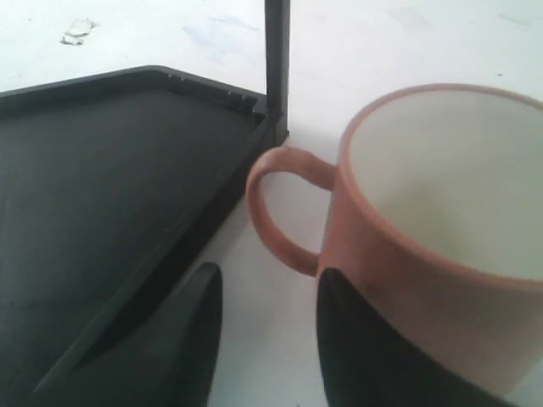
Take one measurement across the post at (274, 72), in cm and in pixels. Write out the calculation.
Actual span ≈ 1.2 cm
Edge pixels: (266, 72), (288, 72)
Span in pixels = 288 - 266 = 22 px
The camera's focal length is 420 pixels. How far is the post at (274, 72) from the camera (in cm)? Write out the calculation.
Depth = focal length × actual span / span in pixels = 420 × 1.2 / 22 = 22.9 cm
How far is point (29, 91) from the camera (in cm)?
27.4
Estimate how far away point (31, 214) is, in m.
0.211
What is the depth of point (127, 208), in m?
0.214
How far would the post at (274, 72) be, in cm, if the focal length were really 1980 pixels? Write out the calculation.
Depth = focal length × actual span / span in pixels = 1980 × 1.2 / 22 = 108.0 cm
